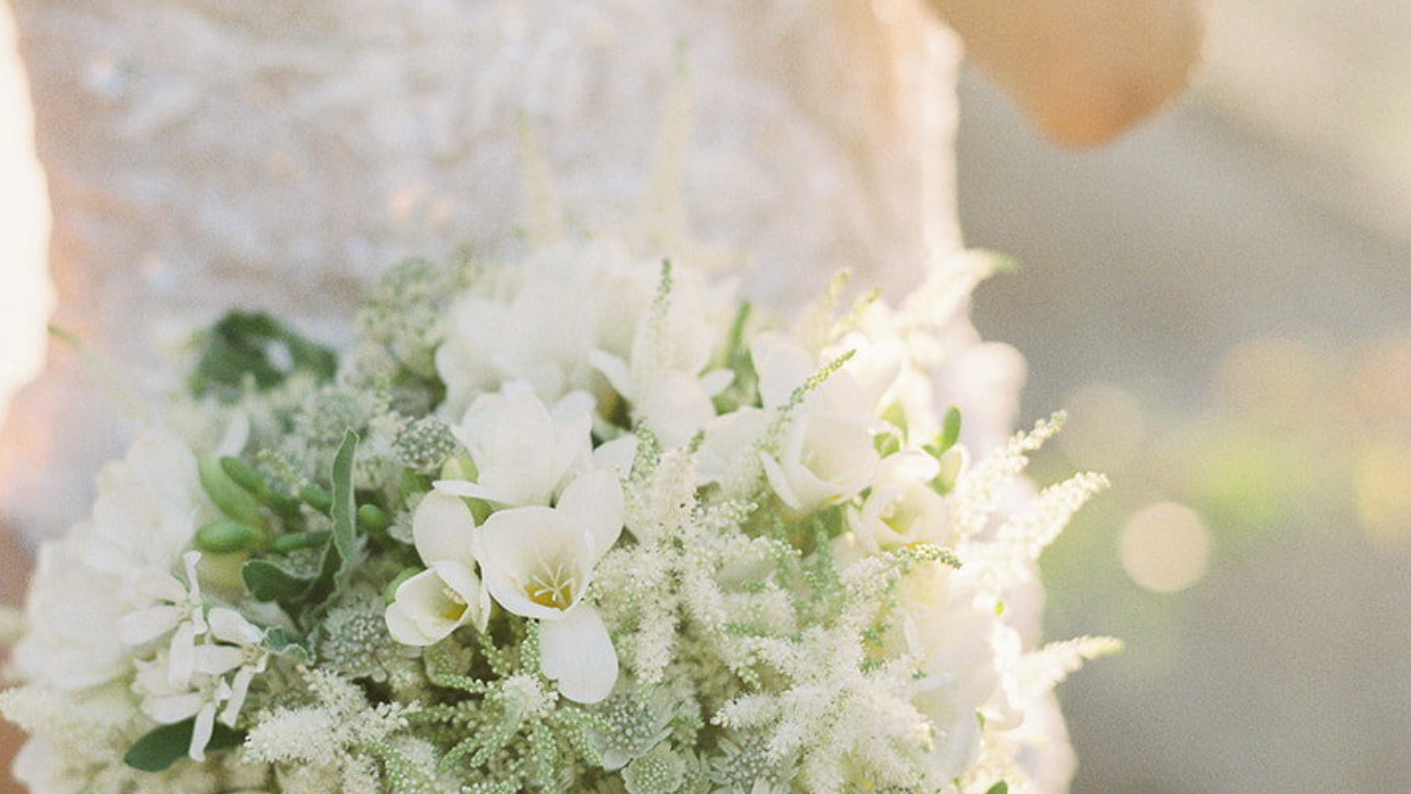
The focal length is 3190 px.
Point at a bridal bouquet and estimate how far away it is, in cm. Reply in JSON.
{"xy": [546, 704], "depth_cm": 68.8}
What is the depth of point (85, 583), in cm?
75.0
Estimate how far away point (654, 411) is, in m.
0.721
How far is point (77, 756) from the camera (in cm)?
75.0
